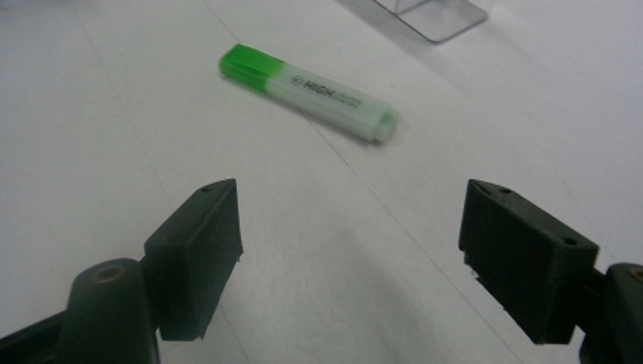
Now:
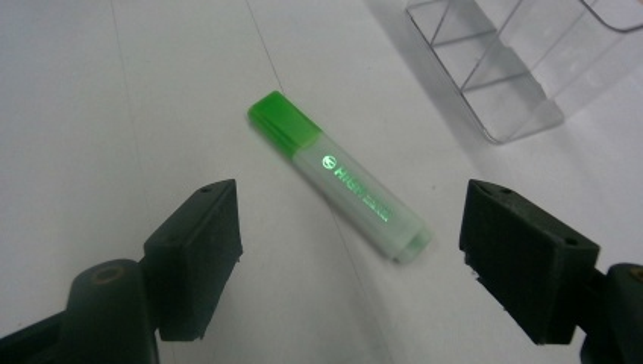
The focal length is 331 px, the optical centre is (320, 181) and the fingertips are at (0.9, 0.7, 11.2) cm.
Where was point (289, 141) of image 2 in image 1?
[258, 74]
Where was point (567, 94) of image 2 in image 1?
out of view
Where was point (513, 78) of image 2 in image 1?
out of view
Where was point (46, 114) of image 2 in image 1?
[39, 111]
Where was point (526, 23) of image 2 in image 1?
out of view
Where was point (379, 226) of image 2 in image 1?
[352, 114]
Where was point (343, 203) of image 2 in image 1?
[318, 108]
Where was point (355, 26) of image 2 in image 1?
out of view
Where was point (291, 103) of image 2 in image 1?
[253, 48]
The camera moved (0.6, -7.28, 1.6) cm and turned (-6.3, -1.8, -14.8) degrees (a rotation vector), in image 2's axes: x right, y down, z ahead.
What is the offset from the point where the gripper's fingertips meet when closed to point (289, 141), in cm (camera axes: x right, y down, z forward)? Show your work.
Same point in image 1: (258, 74)
Lens distortion: small
Corrected for the turn = (258, 74) rotated by (6.3, 1.8, 14.8) degrees = (301, 21)
Disparity in y = 21 − 141 = -120 px
Pixels from centre = 21 − 181 = -160 px
Depth = (focal length × move down − pixels from centre × move ahead) ÷ disparity = (331 × (-7.28) − (-160) × 1.6) ÷ (-120) = (-2409.68 − (-256)) ÷ (-120) = -2153.68 ÷ (-120) = 17.9 cm
Right of the camera = (x − centre x) × depth ÷ focal length = (289 − 320) × 17.9 ÷ 331 = -1.7 cm
Down from the camera = (y − centre y) × depth ÷ focal length = (141 − 181) × 17.9 ÷ 331 = -2.2 cm
From the fingertips = (right, down, depth) − fingertips = (-1.7, -2.2, 17.9) − (0.9, 0.7, 11.2) = (-2.6, -2.9, 6.7) cm
Would the fingertips close on that exact spot? no
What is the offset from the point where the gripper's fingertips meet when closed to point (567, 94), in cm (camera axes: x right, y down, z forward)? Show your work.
Same point in image 1: out of view, so can't triangulate
Estimated depth ≈ 18.5 cm
Right of the camera ≈ 14.0 cm
Down from the camera ≈ -4.9 cm
From the fingertips = (right, down, depth) − fingertips = (14.0, -4.9, 18.5) − (0.9, 0.7, 11.2) = (13.1, -5.6, 7.3) cm
Would the fingertips close on that exact spot? no
